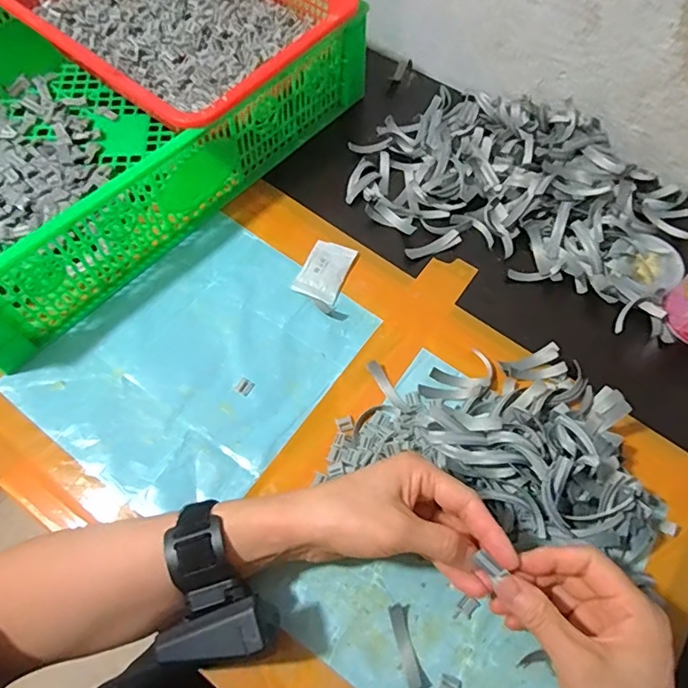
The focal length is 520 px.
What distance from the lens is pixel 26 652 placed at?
0.30 meters

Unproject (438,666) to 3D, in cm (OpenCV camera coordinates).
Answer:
(6.2, 21.2, 33.8)

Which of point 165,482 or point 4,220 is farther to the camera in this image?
point 4,220

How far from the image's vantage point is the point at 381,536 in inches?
11.97

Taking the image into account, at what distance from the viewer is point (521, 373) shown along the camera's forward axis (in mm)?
438

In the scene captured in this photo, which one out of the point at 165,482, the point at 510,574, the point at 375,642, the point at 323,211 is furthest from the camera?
the point at 323,211

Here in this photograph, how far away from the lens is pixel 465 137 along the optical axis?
0.55 m

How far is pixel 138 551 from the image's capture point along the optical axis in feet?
1.03

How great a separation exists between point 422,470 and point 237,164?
1.146ft

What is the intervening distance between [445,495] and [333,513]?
0.235ft

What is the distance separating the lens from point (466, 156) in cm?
53.6

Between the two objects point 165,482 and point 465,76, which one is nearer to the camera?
point 165,482

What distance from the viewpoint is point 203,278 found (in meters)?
0.48

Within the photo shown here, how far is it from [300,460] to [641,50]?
0.47m

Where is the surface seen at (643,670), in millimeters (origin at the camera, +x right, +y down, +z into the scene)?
(158, 172, 270)

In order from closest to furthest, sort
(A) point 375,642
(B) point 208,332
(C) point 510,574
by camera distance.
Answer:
(C) point 510,574
(A) point 375,642
(B) point 208,332

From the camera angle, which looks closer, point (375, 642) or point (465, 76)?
point (375, 642)

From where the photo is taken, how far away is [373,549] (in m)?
0.30

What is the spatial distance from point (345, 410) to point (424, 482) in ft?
0.36

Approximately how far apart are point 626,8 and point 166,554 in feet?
1.86

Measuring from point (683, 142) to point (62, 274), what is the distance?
1.899ft

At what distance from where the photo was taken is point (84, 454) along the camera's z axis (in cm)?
39.8

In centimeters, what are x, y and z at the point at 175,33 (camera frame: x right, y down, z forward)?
(-17.7, -32.7, 55.5)
